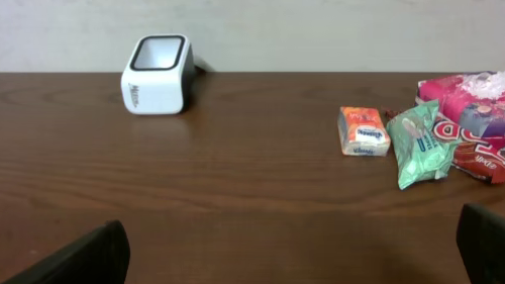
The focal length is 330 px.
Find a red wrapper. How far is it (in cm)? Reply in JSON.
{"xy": [480, 159], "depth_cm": 34.4}
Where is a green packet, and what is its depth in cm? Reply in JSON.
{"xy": [423, 154], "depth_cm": 33.5}
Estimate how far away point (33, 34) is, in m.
0.593
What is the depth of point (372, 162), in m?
0.384
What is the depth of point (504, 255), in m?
0.074
